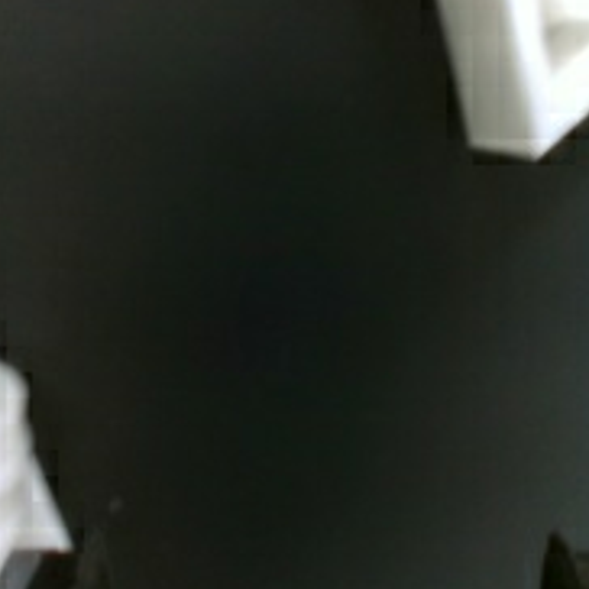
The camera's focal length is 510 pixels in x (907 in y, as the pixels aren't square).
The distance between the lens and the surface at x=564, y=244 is 0.15 m.
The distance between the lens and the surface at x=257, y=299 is 0.14 m.
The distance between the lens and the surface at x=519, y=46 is 0.11 m.
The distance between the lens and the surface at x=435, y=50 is 0.14 m.
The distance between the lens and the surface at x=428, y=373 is 0.15 m.
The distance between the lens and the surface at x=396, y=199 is 0.14 m.
